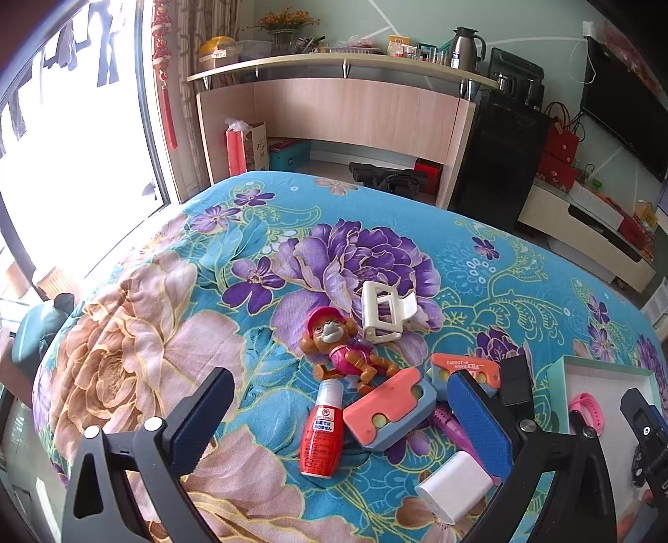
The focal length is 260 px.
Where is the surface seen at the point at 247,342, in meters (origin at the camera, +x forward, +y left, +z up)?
(0.217, 0.082, -0.043)

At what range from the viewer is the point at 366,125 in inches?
45.87

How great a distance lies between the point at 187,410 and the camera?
7.3cm

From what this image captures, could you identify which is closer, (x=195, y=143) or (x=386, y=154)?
(x=195, y=143)

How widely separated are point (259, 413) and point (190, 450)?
0.118 metres

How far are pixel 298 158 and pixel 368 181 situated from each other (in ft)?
1.966

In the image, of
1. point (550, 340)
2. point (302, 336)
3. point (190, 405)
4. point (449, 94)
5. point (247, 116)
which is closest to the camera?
point (190, 405)

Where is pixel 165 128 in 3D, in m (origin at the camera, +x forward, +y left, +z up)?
(0.871, 0.880, 0.844)

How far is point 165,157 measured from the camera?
100.5 cm

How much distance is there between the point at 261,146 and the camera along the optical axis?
1.158 meters

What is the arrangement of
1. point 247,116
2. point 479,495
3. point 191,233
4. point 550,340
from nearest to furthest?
point 479,495, point 550,340, point 191,233, point 247,116

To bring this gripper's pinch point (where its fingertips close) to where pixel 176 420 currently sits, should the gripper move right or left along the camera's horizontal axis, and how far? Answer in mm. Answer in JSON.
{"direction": "left", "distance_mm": 55}

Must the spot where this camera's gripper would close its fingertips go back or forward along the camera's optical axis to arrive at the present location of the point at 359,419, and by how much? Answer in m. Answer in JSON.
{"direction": "forward", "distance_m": 0.032}

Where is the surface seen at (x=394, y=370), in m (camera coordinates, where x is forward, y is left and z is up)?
(0.195, -0.044, -0.060)

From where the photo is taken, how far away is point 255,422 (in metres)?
0.170

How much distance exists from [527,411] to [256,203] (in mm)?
431

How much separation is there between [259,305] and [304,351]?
0.244 feet

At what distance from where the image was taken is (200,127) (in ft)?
3.276

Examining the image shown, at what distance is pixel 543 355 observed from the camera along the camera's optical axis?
219 mm

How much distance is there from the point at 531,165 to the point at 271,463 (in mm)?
1359

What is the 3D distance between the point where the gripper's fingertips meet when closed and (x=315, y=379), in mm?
79

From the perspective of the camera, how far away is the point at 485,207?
42.43 inches

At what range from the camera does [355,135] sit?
1.235 meters

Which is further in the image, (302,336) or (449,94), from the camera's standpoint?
(449,94)

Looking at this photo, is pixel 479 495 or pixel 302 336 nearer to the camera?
pixel 479 495

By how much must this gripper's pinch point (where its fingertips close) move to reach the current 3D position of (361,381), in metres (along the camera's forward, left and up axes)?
(0.063, -0.018, -0.033)

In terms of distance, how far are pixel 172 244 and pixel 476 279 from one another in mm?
395
